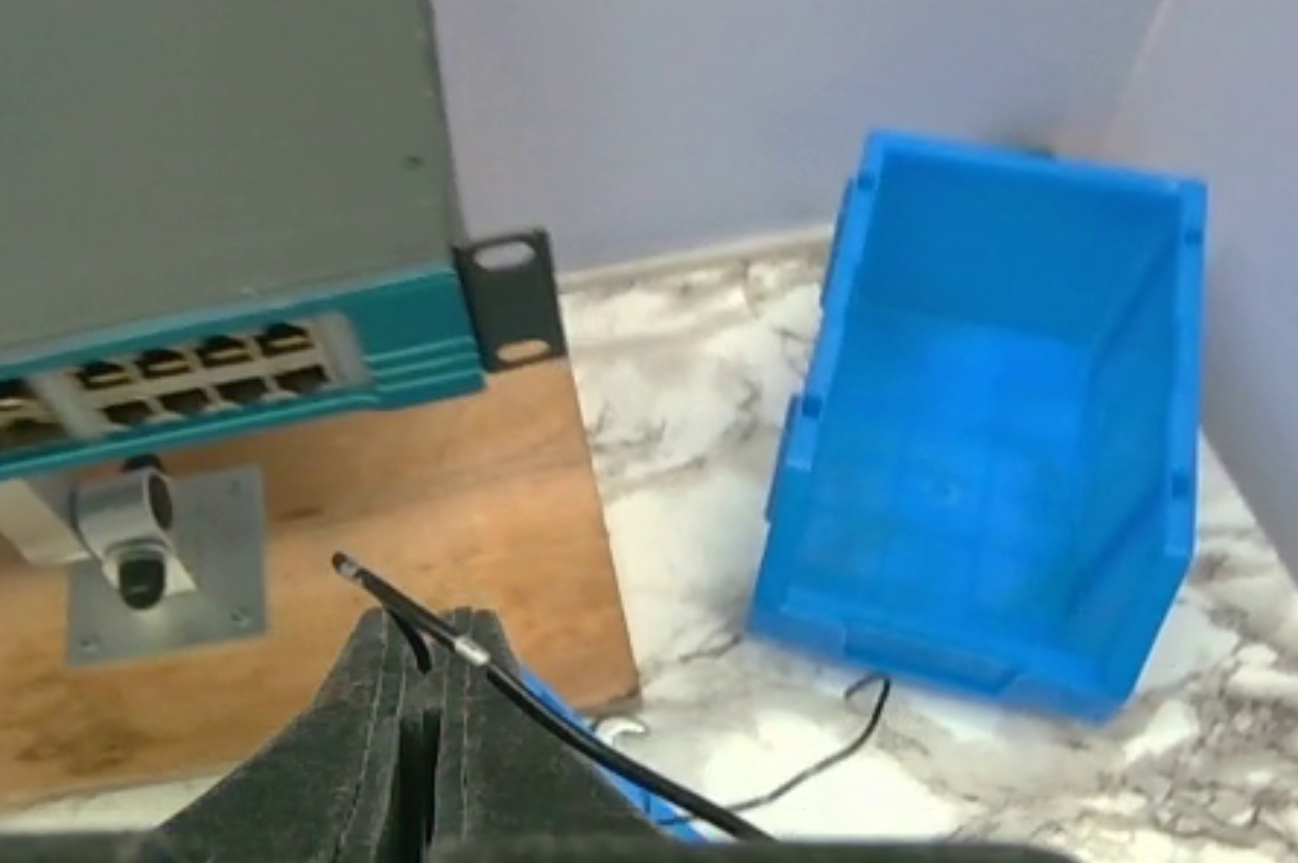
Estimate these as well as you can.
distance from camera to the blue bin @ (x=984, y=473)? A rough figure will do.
It's roughly 57 cm from the lens.

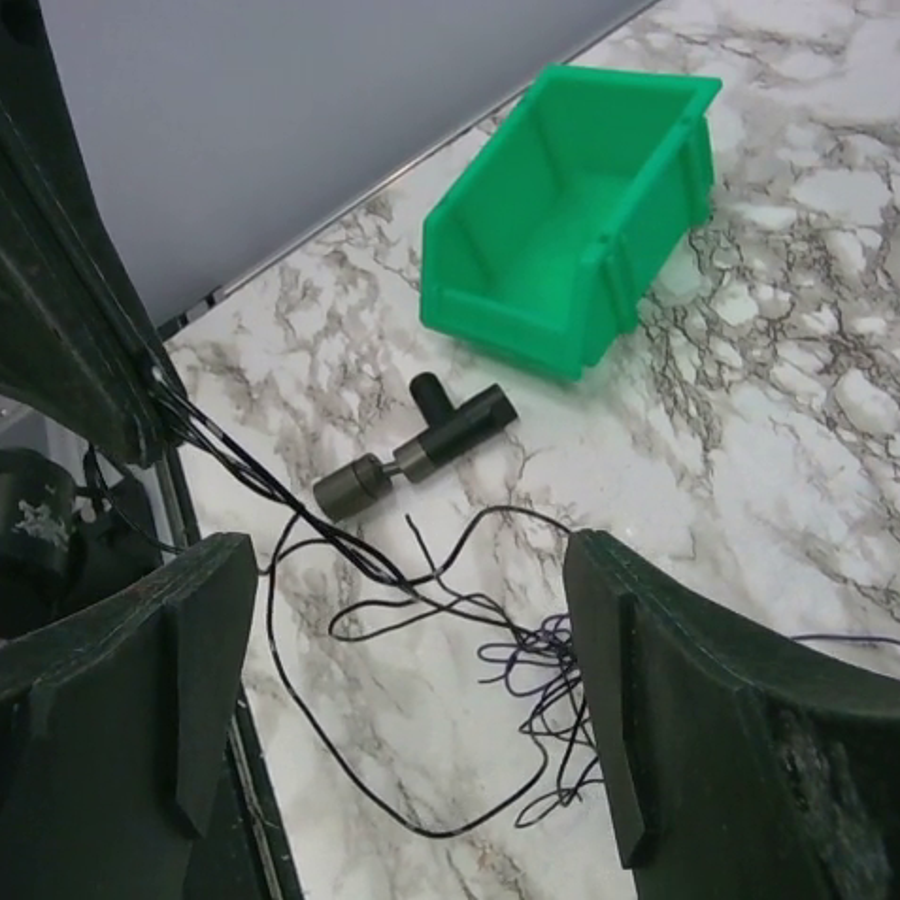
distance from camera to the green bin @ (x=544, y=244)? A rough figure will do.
It's roughly 51 cm from the lens.

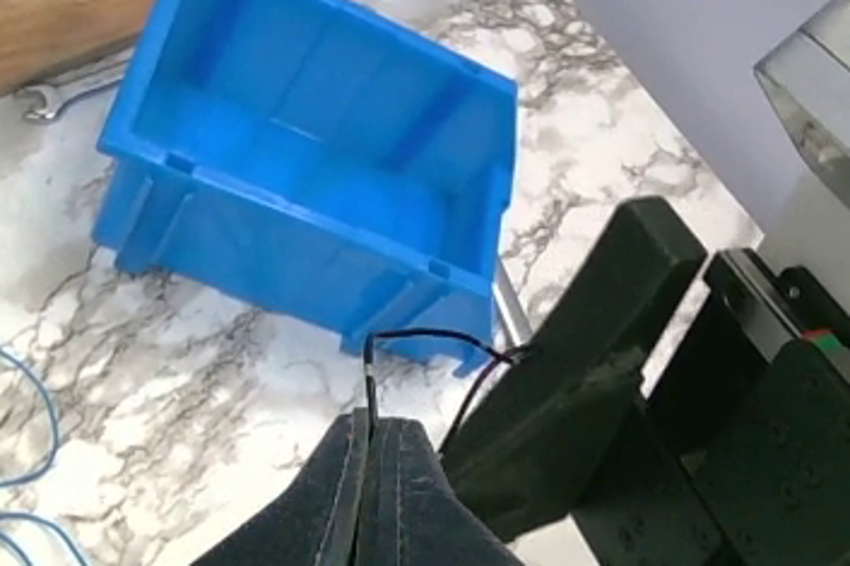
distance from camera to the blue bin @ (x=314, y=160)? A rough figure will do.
It's roughly 60 cm from the lens.

